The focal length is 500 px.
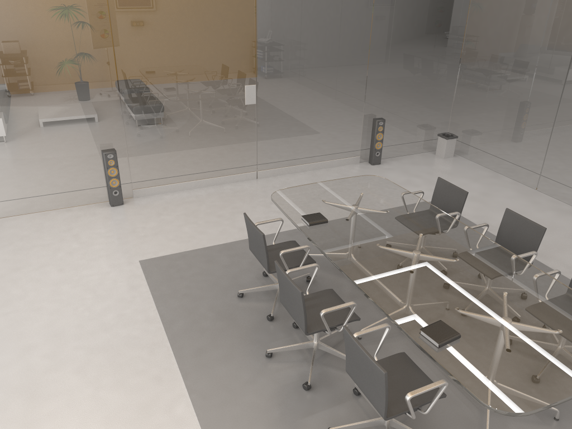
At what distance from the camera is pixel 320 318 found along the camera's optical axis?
3577mm

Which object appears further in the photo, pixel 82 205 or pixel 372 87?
pixel 372 87

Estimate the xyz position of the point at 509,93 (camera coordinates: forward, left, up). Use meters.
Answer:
(7.00, -3.15, 1.71)

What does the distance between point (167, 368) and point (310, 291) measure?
1.50m

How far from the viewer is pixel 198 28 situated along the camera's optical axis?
584 centimetres

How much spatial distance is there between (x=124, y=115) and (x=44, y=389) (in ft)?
11.2

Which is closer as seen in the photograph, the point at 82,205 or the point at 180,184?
the point at 82,205

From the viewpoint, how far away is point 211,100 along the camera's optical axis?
6.28 meters

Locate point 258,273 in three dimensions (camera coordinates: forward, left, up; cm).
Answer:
(484, 26, -58)

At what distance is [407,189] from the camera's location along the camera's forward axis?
22.4 feet

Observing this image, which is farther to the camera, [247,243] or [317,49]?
[317,49]

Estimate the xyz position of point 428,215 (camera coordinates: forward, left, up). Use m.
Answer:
(4.45, -1.28, -0.01)

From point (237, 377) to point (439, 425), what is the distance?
56.3 inches

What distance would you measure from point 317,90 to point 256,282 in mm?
3275

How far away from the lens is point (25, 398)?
11.2 feet

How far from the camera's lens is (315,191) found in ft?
16.0

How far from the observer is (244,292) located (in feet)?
15.0

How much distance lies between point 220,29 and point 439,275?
13.3 feet

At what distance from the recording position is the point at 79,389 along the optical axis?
3499mm

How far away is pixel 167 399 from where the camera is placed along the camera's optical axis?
11.3ft

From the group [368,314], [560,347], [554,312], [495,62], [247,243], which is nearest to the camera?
[560,347]

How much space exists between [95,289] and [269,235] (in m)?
1.91

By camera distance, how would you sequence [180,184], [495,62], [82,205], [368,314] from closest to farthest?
[368,314], [82,205], [180,184], [495,62]
